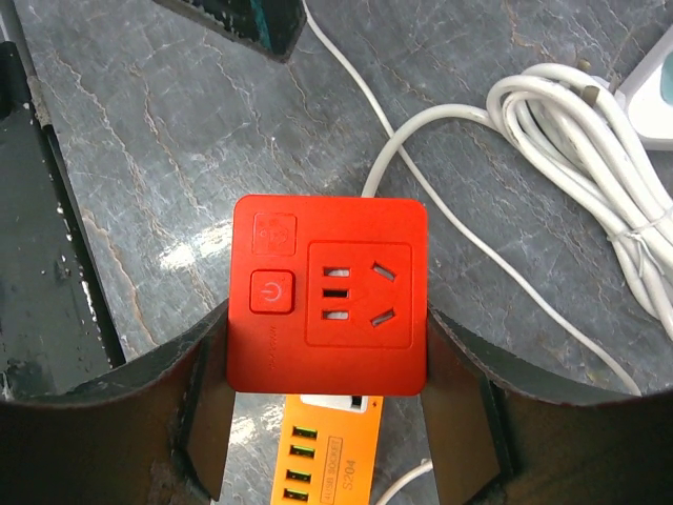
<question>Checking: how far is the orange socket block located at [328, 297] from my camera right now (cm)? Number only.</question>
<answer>12.2</answer>
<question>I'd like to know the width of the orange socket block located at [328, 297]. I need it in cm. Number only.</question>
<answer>5.8</answer>
